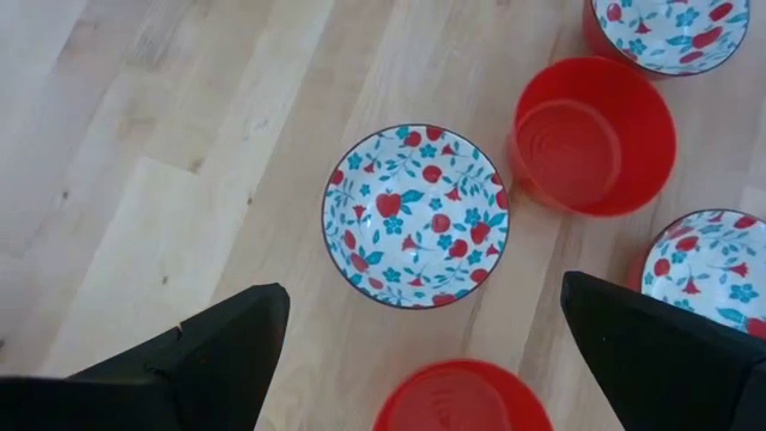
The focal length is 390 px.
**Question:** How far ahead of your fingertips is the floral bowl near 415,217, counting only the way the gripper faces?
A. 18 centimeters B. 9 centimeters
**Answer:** A

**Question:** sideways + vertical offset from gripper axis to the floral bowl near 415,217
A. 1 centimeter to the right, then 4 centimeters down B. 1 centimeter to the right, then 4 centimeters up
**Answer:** A

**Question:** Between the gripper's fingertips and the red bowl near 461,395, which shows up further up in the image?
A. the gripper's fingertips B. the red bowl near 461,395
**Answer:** A

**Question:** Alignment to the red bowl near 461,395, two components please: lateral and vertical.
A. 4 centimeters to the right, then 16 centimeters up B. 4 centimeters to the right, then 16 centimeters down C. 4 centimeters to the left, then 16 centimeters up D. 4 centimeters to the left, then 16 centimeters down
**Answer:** B

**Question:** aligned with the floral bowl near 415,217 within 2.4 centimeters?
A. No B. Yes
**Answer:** A

